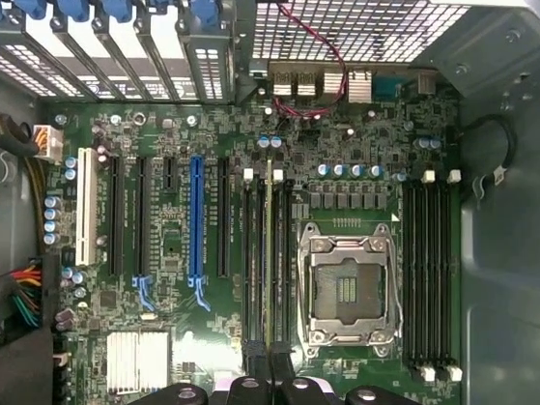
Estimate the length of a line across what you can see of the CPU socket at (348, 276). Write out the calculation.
Physical span ~ 8.3 cm
Edge pixels: (348, 236), (349, 346)
Span in pixels = sqrt((349 - 348)**2 + (346 - 236)**2) = 110 px
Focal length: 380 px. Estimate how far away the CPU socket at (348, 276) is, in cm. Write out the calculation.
Depth = focal length * physical span / span in pixels = 380 * 8.3 / 110 = 28.7 cm
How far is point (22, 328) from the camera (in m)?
0.250
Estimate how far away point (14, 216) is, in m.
0.261
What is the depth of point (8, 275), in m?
0.234
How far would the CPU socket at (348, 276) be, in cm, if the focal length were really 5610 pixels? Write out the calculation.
Depth = focal length * physical span / span in pixels = 5610 * 8.3 / 110 = 423.3 cm
